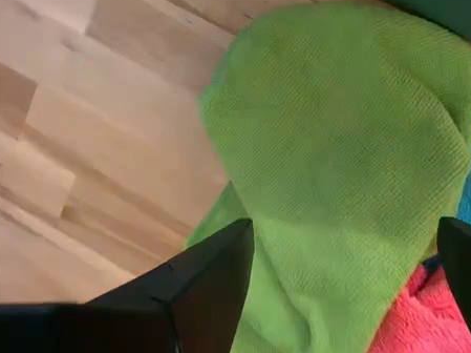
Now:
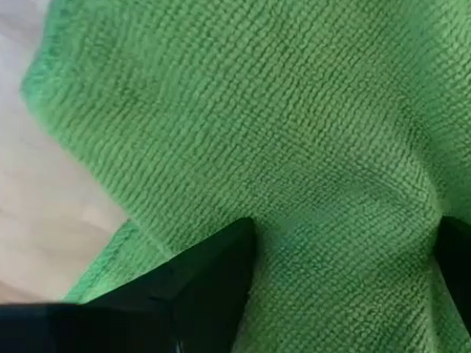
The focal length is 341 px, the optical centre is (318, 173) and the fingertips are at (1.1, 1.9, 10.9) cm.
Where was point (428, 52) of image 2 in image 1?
[379, 83]
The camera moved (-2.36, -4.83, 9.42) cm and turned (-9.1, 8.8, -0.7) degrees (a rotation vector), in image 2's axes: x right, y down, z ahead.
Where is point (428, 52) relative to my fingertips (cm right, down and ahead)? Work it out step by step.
Same point in image 1: (379, 83)
Lens distortion: small
Corrected for the turn = (379, 83) rotated by (9.1, -8.8, 0.7) degrees = (329, 24)
Disparity in x = 329 − 428 = -99 px
Pixels from centre = 329 − 318 = 11 px
Depth = (focal length × move right − pixels from centre × move ahead) ÷ disparity = (341 × (-2.36) − 11 × 9.42) ÷ (-99) = (-804.76 − 103.62) ÷ (-99) = -908.38 ÷ (-99) = 9.2 cm
Right of the camera = (x − centre x) × depth ÷ focal length = (428 − 318) × 9.2 ÷ 341 = 3.0 cm
Down from the camera = (y − centre y) × depth ÷ focal length = (52 − 173) × 9.2 ÷ 341 = -3.3 cm
Offset = (right, down, depth) − fingertips = (3.0, -3.3, 9.2) − (1.1, 1.9, 10.9) = (1.9, -5.2, -1.7) cm
Would closing now pinch that exact spot? no
